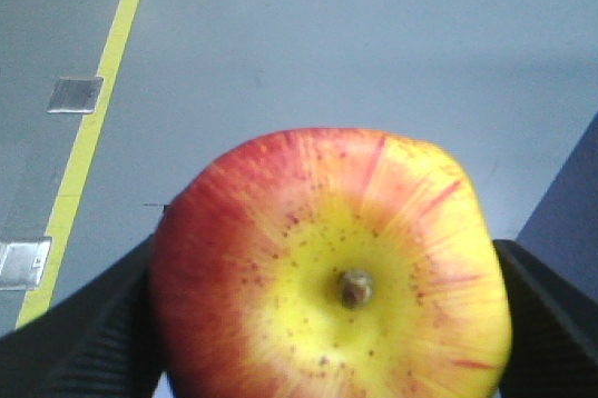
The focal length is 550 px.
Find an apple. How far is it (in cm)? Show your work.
Position in the image: (327, 287)
Endpoints: (149, 275), (500, 275)
Span in the image = 500 - 149 = 351 px
Physical span: about 6.6 cm
Distance = focal length * physical span / span in the image = 550 * 6.6 / 351 = 10.3 cm
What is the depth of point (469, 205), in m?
0.11
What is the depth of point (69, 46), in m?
1.49
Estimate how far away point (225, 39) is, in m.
1.49
